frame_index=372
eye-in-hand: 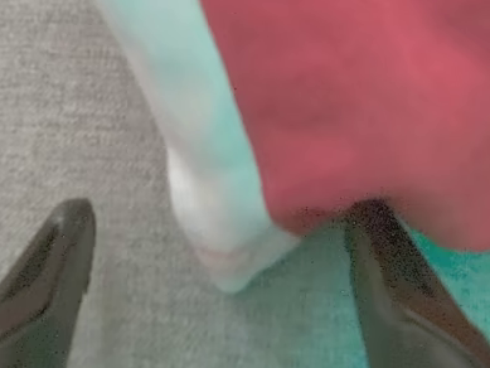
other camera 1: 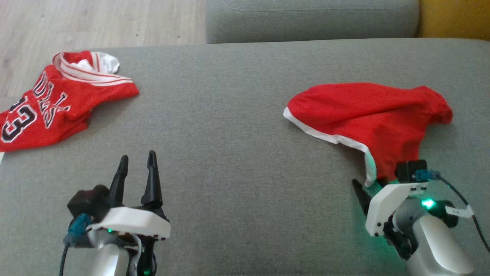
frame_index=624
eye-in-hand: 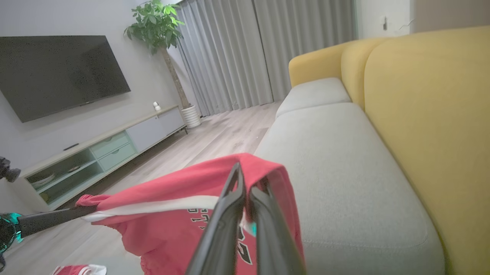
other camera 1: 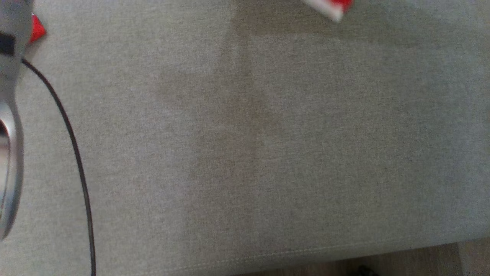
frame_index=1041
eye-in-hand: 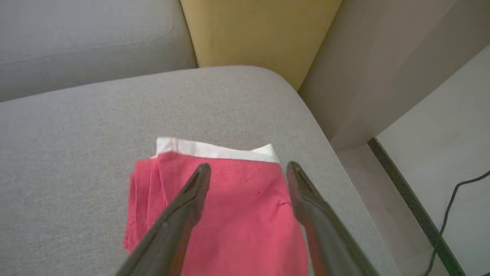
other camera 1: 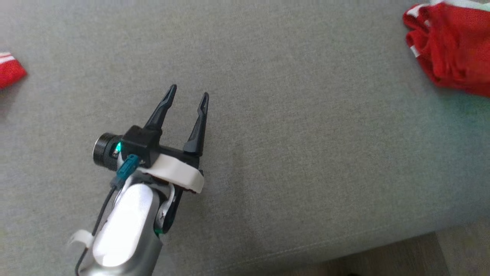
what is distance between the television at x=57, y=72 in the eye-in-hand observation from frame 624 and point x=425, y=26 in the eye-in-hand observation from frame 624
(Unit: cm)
~305.2cm
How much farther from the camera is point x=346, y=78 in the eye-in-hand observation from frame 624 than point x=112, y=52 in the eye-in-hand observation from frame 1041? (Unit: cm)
129.7cm
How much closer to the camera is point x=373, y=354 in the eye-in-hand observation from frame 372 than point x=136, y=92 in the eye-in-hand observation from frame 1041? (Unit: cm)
20.2cm
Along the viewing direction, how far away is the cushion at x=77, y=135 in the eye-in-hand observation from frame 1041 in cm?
~23.7cm
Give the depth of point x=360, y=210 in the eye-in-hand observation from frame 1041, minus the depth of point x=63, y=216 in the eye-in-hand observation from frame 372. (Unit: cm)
13.8cm
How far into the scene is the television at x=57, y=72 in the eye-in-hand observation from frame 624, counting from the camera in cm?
~184.8cm
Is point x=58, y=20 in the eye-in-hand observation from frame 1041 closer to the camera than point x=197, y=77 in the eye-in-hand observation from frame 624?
yes
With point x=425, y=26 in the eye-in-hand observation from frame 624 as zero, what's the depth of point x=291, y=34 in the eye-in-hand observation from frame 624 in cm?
~205.9cm
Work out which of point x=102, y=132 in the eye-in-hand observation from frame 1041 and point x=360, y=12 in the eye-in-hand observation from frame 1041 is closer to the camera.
point x=102, y=132 in the eye-in-hand observation from frame 1041
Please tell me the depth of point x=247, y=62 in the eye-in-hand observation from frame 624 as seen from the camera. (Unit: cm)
~344.2cm
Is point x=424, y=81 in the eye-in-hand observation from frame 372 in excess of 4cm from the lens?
yes
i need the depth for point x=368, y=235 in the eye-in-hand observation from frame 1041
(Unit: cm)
~22.4cm
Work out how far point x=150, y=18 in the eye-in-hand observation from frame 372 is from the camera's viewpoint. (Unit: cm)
~6.7cm
